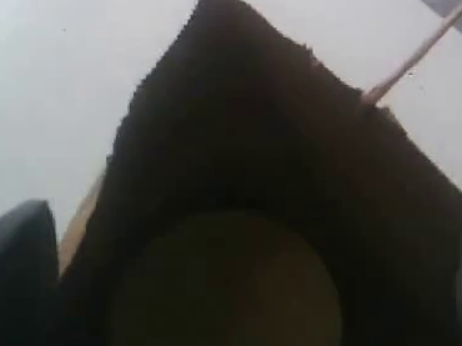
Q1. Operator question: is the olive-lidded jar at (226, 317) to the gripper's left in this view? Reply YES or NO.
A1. YES.

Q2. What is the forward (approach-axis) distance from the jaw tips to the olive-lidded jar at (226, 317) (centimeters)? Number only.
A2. 9.2

